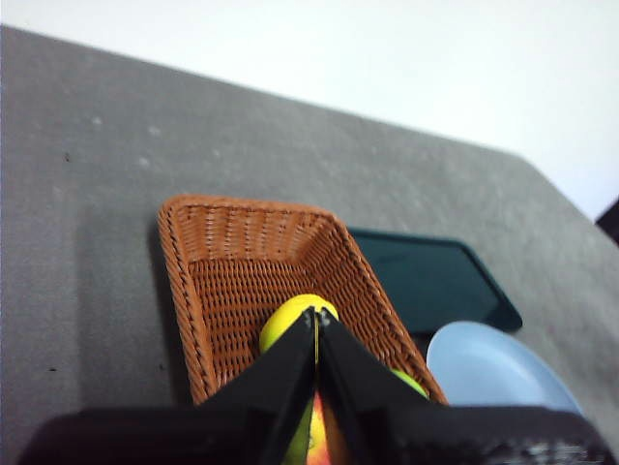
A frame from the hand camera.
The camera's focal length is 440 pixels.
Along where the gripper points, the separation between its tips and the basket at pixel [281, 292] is 0.27 m.
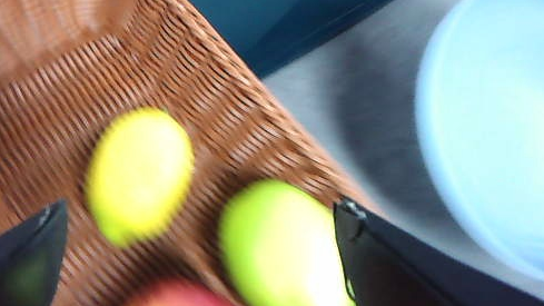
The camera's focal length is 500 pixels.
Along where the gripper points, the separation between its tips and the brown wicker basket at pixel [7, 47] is 0.22 m.
